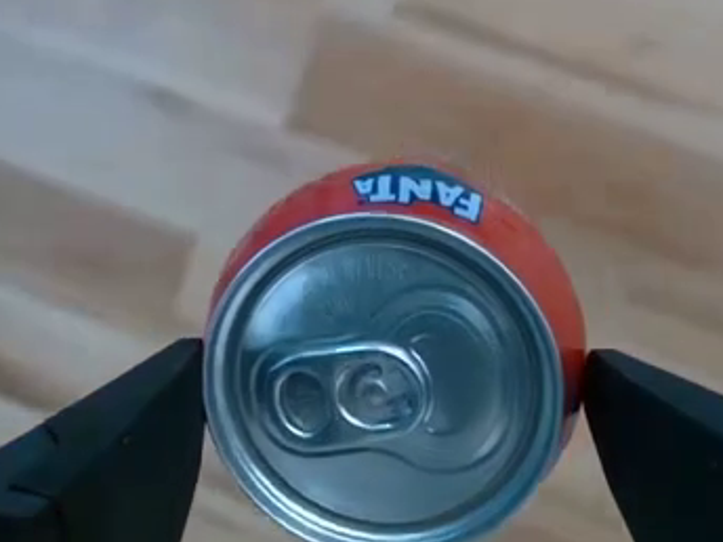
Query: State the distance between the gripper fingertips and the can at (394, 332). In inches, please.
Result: 0.5 inches
